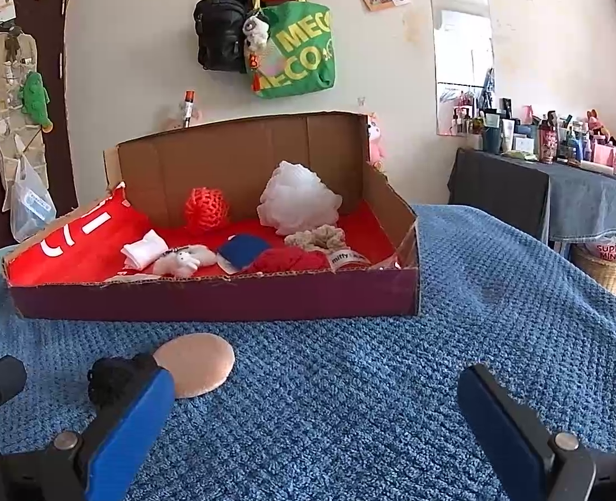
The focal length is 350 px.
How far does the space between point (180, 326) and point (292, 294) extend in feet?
0.290

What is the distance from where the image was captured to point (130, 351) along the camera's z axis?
0.681 feet

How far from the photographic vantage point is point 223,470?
123mm

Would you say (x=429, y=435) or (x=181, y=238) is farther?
(x=181, y=238)

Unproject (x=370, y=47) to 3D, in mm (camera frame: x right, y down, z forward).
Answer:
(256, -849, 1242)

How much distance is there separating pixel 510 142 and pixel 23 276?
5.153 ft

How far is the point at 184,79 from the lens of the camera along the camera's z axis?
1.288m

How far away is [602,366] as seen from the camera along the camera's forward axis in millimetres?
146

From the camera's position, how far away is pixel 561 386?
14.0 cm

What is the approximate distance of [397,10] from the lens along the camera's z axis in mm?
1175

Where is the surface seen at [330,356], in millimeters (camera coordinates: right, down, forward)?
(13, 63, 197)

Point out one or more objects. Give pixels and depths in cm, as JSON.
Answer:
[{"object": "tan round puff", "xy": [196, 363], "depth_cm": 18.4}, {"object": "black scrunchie", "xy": [115, 376], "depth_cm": 14.7}, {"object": "cluttered dresser", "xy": [594, 195], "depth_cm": 76.5}, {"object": "cardboard box", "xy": [213, 299], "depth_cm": 22.1}, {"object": "blue knitted blanket", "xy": [369, 442], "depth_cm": 13.4}]

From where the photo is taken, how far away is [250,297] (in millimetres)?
220

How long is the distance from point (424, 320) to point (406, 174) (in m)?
1.318

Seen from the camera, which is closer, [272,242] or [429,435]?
[429,435]

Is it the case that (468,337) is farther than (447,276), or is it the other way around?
(447,276)

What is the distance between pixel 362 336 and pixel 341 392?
52mm

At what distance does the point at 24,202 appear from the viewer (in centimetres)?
95.6
